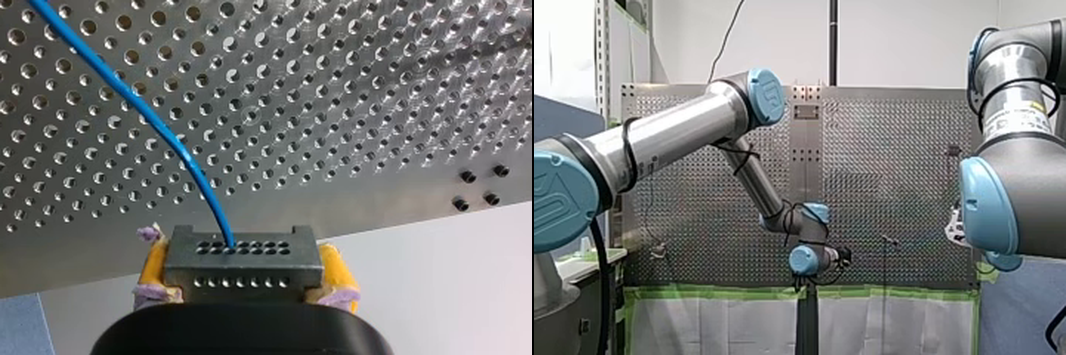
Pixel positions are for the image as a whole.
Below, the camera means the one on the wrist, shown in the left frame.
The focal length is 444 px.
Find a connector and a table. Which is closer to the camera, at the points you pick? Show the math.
Connector: pixel (241, 259), depth ~ 12.5 cm
Table: pixel (383, 111), depth ~ 32.2 cm
Compare the depths: 12.5 < 32.2
Closer to the camera: connector
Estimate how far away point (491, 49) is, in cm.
30.9
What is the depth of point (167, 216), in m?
0.342
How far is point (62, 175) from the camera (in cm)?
30.6
